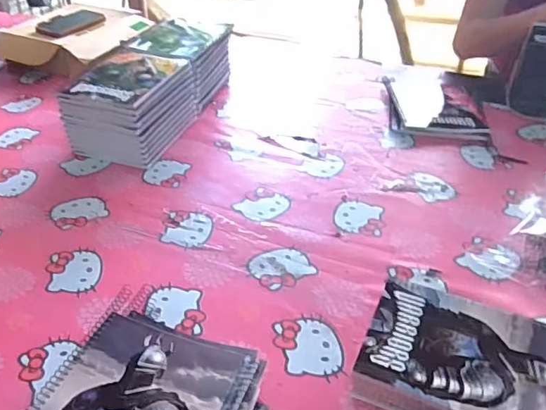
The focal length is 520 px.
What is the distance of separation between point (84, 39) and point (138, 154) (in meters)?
0.490

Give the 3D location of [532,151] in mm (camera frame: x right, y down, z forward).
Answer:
(444, -90, 951)

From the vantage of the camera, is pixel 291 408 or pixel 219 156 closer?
pixel 291 408

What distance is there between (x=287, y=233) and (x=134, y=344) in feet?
1.025

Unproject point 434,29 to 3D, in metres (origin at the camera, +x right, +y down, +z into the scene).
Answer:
(0.515, -0.566, 1.769)

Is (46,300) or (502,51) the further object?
(502,51)

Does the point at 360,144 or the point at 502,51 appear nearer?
the point at 360,144

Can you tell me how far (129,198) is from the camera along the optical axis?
2.634ft

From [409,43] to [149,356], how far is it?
160.1 cm

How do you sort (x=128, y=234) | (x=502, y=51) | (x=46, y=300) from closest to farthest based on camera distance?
(x=46, y=300)
(x=128, y=234)
(x=502, y=51)

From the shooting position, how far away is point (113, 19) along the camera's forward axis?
50.89 inches

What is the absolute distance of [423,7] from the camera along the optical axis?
1743 millimetres

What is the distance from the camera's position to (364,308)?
2.076 ft

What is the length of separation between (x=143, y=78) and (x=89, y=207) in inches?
9.71

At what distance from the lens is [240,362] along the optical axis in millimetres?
468

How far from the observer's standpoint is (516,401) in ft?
1.600

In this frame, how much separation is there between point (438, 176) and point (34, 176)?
673mm

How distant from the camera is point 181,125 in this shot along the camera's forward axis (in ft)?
3.199

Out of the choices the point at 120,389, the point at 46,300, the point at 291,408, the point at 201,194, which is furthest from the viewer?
the point at 201,194

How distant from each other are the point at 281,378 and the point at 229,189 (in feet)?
1.177

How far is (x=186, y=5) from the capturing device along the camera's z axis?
2.049 meters

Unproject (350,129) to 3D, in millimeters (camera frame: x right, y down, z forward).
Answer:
(142, -139, 998)

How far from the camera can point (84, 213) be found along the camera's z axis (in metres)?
0.766
